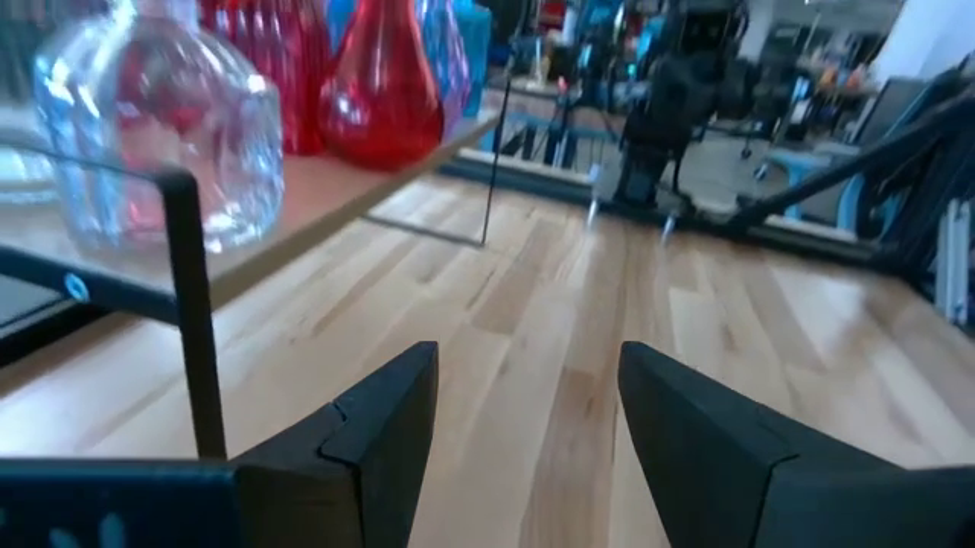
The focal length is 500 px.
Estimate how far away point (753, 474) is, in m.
0.06
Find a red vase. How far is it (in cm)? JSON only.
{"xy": [381, 113], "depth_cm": 24.5}
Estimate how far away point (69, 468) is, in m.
0.04
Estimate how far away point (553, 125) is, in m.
1.69
